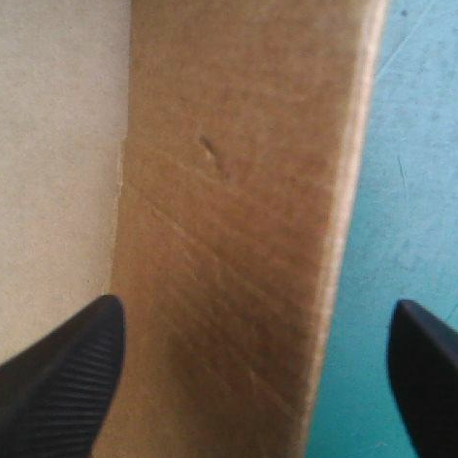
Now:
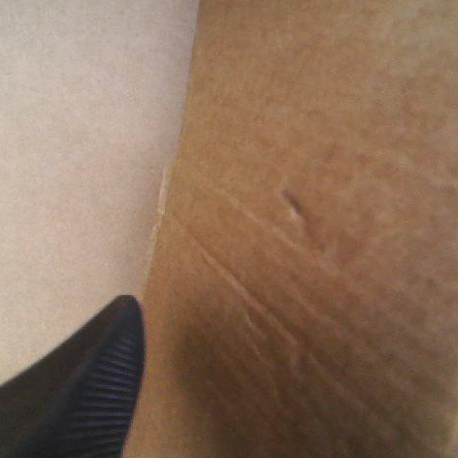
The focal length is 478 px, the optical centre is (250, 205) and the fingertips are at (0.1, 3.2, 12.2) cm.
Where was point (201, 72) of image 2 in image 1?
[136, 52]
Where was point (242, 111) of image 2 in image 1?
[166, 77]
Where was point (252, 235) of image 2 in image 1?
[183, 181]
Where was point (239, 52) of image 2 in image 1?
[160, 28]
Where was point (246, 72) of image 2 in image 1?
[166, 43]
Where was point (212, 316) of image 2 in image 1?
[162, 260]
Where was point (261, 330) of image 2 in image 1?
[196, 259]
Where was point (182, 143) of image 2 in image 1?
[130, 117]
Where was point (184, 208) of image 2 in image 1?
[136, 174]
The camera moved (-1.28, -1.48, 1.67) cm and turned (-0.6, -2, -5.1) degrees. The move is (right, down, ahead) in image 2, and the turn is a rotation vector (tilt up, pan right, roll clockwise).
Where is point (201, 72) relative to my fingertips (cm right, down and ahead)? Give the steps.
Same point in image 1: (136, 52)
Lens distortion: small
Without the rotation = (136, 52) rotated by (0.6, 2, 5.1) degrees = (167, 39)
Shift in x = 167 - 201 = -34 px
Pixels from centre = 167 - 250 = -83 px
Depth = (focal length · move right - pixels from centre · move ahead) / shift = (478 · (-1.28) - (-83) · 1.67) / (-34) = (-611.84 - (-138.61)) / (-34) = -473.23 / (-34) = 13.9 cm
Right of the camera = (x - centre x) · depth / focal length = (201 - 250) · 13.9 / 478 = -1.4 cm
Down from the camera = (y - centre y) · depth / focal length = (72 - 205) · 13.9 / 478 = -3.9 cm
From the fingertips = (right, down, depth) - fingertips = (-1.4, -3.9, 13.9) - (0.1, 3.2, 12.2) = (-1.5, -7.1, 1.7) cm
Between the fingers? no
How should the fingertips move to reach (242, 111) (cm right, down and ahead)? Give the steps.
Same point in image 1: (166, 77)
Lens distortion: small
Without the rotation = (166, 77) rotated by (0.6, 2, 5.1) degrees = (195, 66)
Shift in x = 195 - 242 = -47 px
Pixels from centre = 195 - 250 = -55 px
Depth = (focal length · move right - pixels from centre · move ahead) / shift = (478 · (-1.28) - (-55) · 1.67) / (-47) = (-611.84 - (-91.85)) / (-47) = -519.99 / (-47) = 11.1 cm
Right of the camera = (x - centre x) · depth / focal length = (242 - 250) · 11.1 / 478 = -0.2 cm
Down from the camera = (y - centre y) · depth / focal length = (111 - 205) · 11.1 / 478 = -2.2 cm
From the fingertips = (right, down, depth) - fingertips = (-0.2, -2.2, 11.1) - (0.1, 3.2, 12.2) = (-0.3, -5.4, -1.1) cm
Between the fingers? no
